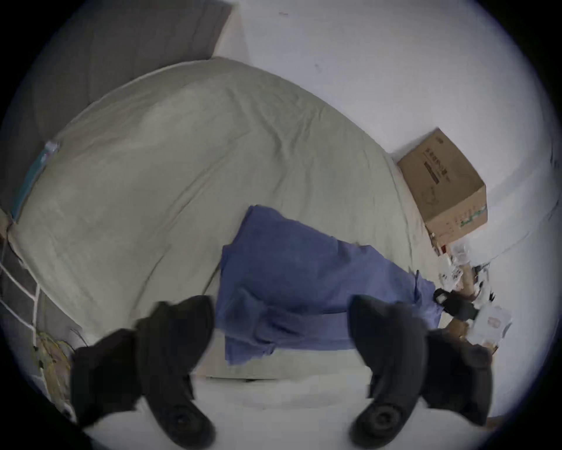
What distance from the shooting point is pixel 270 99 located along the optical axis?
1.469ft

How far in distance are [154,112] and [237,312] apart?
0.38 meters

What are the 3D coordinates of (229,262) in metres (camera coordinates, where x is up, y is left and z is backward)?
(-0.040, 0.057, -0.173)

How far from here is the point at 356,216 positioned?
34.5cm

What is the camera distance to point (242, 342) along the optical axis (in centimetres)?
14.0

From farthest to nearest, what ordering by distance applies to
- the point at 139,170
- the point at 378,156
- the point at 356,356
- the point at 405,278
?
the point at 378,156, the point at 405,278, the point at 356,356, the point at 139,170

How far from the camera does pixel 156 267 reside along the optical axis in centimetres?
13.6

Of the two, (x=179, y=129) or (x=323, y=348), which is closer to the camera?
(x=323, y=348)

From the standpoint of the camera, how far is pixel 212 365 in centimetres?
11.7

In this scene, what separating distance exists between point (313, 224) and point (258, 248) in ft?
0.36

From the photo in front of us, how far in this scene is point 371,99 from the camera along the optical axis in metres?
0.74

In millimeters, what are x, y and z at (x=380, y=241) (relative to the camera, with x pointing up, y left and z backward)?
(-37, -241, -358)

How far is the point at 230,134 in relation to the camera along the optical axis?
274 millimetres

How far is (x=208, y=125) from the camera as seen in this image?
260 millimetres

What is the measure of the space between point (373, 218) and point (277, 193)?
274 millimetres

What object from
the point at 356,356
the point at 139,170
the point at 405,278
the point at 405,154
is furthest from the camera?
the point at 405,154

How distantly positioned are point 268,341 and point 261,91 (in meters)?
0.67

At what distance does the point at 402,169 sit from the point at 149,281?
1487mm

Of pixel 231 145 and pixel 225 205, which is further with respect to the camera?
pixel 231 145

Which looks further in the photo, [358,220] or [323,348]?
[358,220]

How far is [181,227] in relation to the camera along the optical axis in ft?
0.55

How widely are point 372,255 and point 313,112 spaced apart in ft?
1.94

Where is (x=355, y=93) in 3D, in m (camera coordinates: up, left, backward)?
(0.808, -0.451, -0.733)
